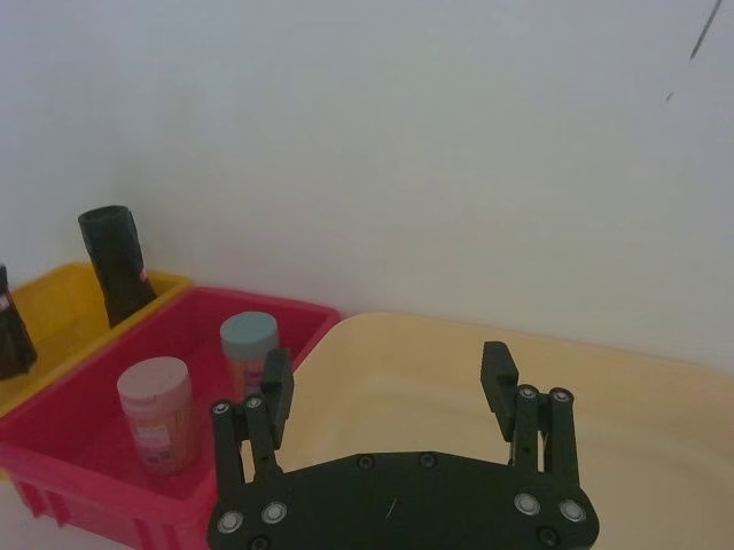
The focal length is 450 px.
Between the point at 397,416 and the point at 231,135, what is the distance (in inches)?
11.94

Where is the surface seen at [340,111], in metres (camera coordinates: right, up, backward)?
(-0.025, 0.138, -0.379)

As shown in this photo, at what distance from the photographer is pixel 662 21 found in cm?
28.0

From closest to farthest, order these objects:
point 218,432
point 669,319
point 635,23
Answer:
point 218,432 → point 635,23 → point 669,319

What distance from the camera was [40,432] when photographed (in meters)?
0.333

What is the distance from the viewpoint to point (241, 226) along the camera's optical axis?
462 mm

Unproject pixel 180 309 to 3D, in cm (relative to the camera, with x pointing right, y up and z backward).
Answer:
(-19.6, -3.6, -46.8)

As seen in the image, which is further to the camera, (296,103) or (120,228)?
(120,228)

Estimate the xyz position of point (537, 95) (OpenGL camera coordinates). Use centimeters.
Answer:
(12.1, 13.0, -32.4)

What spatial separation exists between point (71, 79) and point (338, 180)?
0.989 ft

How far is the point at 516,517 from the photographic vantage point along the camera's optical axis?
100mm

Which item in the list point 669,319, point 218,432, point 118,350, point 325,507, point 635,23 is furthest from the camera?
point 118,350

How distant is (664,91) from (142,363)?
421mm

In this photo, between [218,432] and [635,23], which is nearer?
[218,432]

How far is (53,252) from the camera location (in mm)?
575

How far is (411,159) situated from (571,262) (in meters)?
0.157

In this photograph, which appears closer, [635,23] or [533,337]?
[635,23]

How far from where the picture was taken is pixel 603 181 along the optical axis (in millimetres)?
334

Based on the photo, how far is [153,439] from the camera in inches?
13.05

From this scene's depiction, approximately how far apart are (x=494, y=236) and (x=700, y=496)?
25.1 cm

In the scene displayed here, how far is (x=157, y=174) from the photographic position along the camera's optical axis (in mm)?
469

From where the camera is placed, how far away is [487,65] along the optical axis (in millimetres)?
325

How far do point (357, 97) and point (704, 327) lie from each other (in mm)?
333
